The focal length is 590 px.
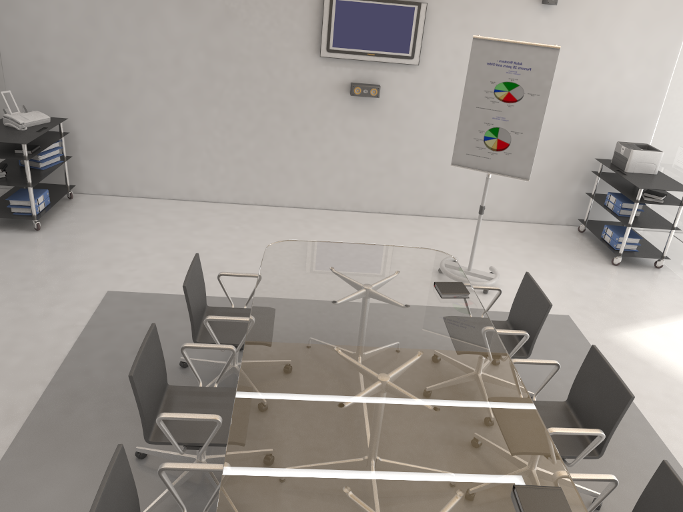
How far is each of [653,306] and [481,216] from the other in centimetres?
178

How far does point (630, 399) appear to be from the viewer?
273cm

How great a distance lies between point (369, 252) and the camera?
408 centimetres

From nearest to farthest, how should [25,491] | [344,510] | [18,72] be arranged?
[344,510], [25,491], [18,72]

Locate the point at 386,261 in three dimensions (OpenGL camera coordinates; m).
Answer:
(0.30, -0.04, -3.97)

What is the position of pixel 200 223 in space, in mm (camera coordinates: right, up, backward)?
(-1451, 339, -6082)

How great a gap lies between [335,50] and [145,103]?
6.71 ft

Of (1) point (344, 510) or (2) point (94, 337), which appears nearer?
(1) point (344, 510)

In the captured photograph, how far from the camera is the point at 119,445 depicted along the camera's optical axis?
7.15 ft

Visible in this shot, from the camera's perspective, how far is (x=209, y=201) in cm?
663

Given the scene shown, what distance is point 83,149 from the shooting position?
6.31 metres

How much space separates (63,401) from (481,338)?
2.47 m

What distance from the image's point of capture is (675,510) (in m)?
2.26

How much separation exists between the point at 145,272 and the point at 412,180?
3.10 m

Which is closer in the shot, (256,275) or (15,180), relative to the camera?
(256,275)

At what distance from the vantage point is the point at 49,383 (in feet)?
12.0

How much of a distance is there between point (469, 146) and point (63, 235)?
3793 millimetres

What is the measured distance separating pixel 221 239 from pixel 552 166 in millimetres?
3736

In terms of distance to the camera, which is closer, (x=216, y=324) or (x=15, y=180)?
(x=216, y=324)

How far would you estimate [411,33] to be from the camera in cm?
590

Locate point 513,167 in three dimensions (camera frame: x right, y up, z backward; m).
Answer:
(1.42, 0.73, -4.87)

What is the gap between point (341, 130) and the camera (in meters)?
6.35

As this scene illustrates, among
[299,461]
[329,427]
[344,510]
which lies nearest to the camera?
[344,510]
